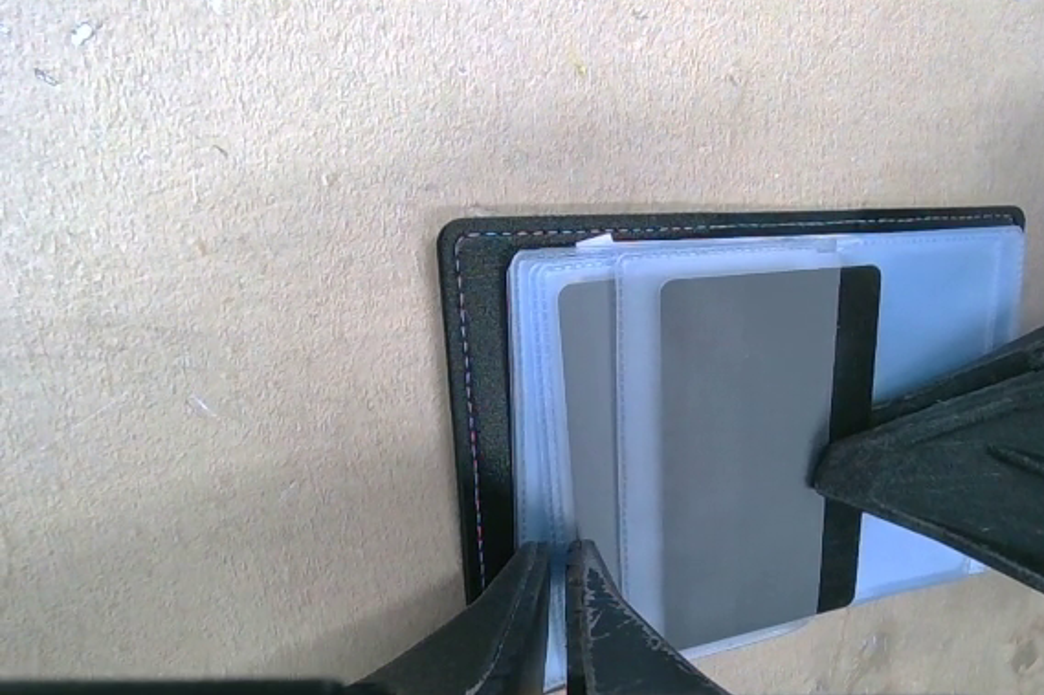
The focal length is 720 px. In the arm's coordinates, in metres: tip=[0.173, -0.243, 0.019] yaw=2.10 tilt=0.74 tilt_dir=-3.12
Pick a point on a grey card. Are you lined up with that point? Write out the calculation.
Grey card: at (747, 340)
Going straight down, the gripper lands at: (542, 543)
Error right in the picture ~ 0.042 m
Error up in the picture ~ 0.044 m
Picture right, in the arm's axes = (cos(yaw), sin(yaw)) = (cos(2.10), sin(2.10)) = (-0.505, 0.863)
Picture up, in the arm's axes = (-sin(yaw), cos(yaw)) = (-0.863, -0.505)
Move = error right * picture right + error up * picture up = 0.042 * (-0.505, 0.863) + 0.044 * (-0.863, -0.505) = (-0.059, 0.014) m
Target = tip + move = (0.173, -0.243) + (-0.059, 0.014) = (0.114, -0.229) m
Length of the move = sqrt((-0.059)**2 + 0.014**2) = 0.061 m
Lined up (within 0.02 m)? 0.061 >= 0.02, so no
